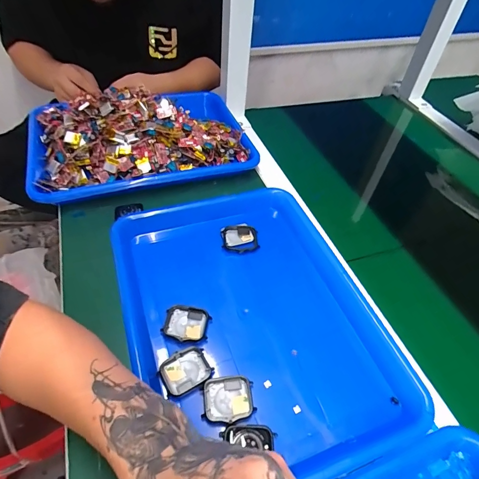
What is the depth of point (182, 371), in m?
0.321
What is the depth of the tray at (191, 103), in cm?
54.0
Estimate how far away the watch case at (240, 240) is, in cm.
44.3
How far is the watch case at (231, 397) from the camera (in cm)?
31.0
